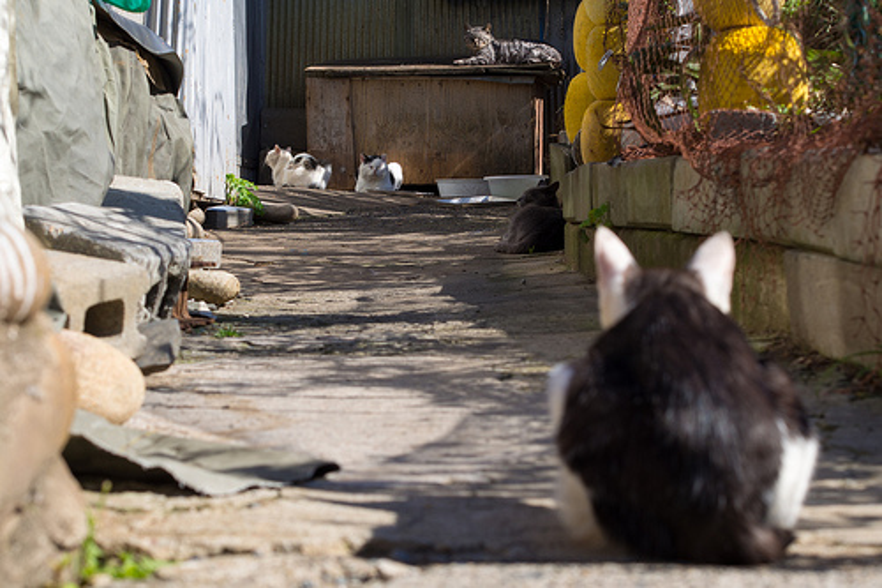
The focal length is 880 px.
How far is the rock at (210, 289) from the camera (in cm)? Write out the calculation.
Opposite edges: (187, 287), (240, 287)
True size ≈ 34.3 cm
Size in the image = 240 − 187 = 53 px
Distance from the camera = focal length × true size / size in the image = 880 × 34.3 / 53 = 569.5 cm
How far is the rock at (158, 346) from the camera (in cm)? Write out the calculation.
Opposite edges: (157, 319), (157, 372)
True size ≈ 21.7 cm
Size in the image = 372 − 319 = 53 px
Distance from the camera = focal length × true size / size in the image = 880 × 21.7 / 53 = 360.3 cm
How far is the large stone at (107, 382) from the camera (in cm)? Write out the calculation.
Opposite edges: (60, 331), (126, 422)
True size ≈ 34.6 cm
Size in the image = √((126 − 60)² + (422 − 331)²) = 112 px
Distance from the camera = focal length × true size / size in the image = 880 × 34.6 / 112 = 271.9 cm
